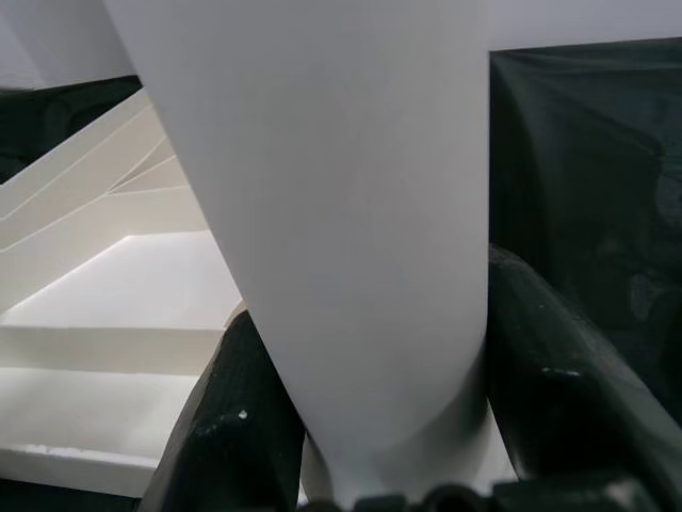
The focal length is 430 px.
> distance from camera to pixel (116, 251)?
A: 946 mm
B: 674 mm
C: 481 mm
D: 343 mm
D
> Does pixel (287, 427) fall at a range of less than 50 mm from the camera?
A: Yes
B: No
B
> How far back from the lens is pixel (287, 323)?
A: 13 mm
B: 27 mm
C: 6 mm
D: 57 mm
D
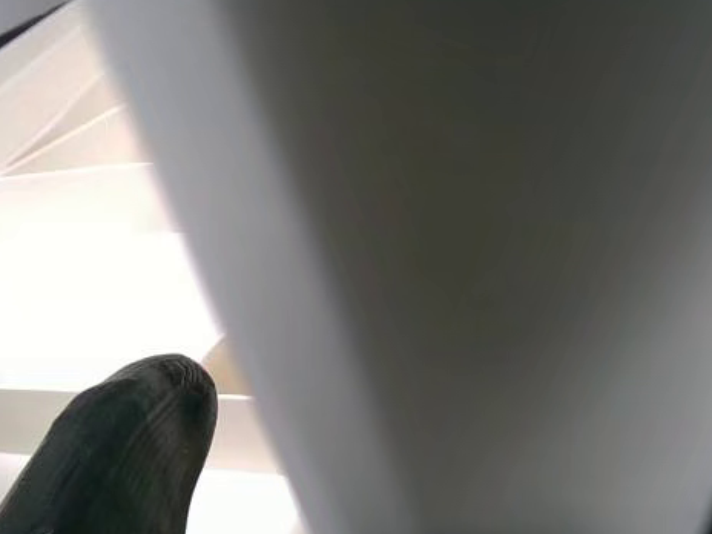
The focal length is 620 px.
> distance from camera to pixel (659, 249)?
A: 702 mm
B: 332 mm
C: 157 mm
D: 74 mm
D
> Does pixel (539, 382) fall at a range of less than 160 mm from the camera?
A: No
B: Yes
B
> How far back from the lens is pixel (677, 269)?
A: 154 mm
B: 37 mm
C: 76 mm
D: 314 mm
C
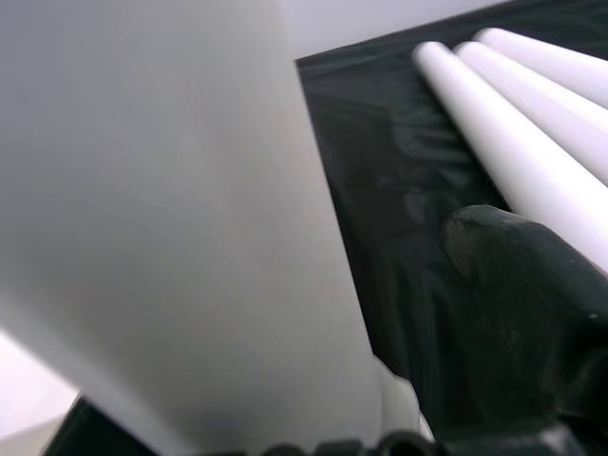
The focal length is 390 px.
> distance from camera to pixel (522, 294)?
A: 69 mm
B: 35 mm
A
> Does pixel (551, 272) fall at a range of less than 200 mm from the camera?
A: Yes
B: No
A
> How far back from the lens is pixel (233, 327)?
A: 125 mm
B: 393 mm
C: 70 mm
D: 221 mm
C
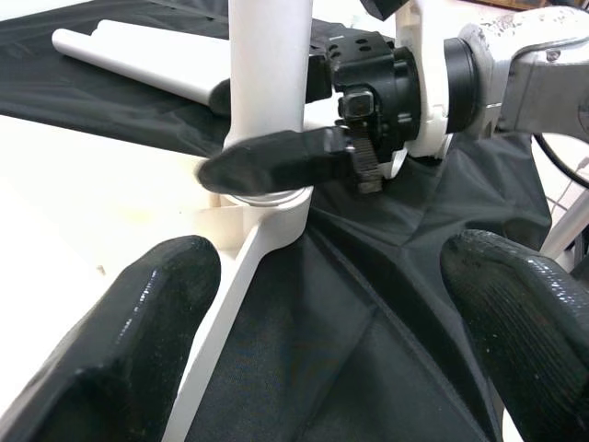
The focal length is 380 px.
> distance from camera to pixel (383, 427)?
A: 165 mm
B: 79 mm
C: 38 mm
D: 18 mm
A
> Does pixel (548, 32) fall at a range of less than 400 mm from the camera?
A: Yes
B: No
A
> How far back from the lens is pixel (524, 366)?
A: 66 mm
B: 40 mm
A
